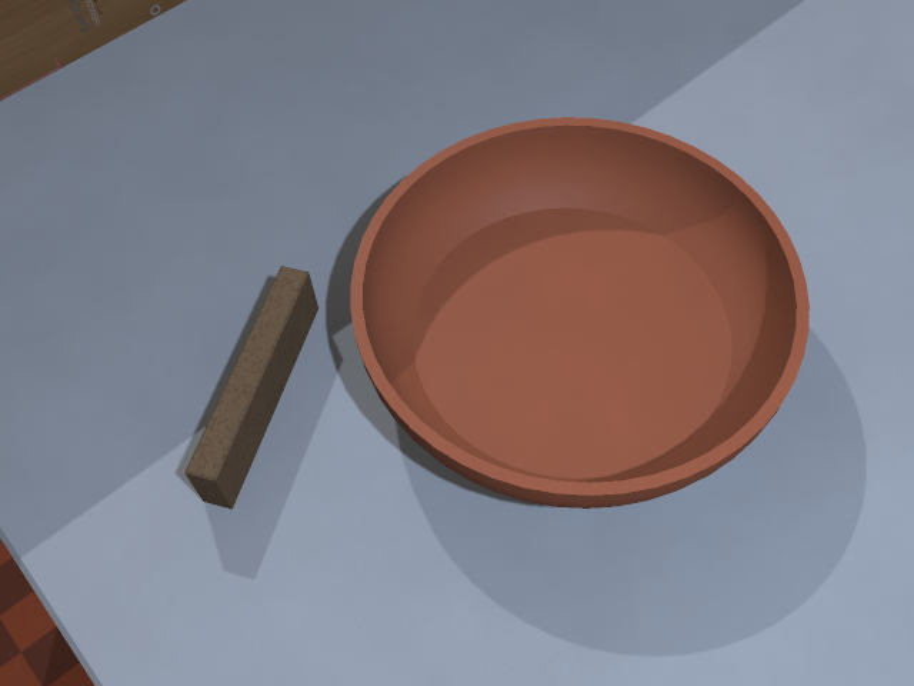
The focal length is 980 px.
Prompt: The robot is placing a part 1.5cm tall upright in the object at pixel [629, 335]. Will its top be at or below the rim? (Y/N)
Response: Y

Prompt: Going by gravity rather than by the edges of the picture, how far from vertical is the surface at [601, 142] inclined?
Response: 6°

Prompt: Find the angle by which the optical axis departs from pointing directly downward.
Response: 32°

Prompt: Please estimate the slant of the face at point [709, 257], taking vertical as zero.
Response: 49°

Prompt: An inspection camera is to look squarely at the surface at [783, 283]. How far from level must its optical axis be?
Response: 7°

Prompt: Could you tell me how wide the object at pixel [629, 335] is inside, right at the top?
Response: 13.2cm

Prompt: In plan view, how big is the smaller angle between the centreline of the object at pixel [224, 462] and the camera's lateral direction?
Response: 74°

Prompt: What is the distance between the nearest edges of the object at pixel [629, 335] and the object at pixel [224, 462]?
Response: 1.8cm

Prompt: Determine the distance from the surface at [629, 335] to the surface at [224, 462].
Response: 13.6cm

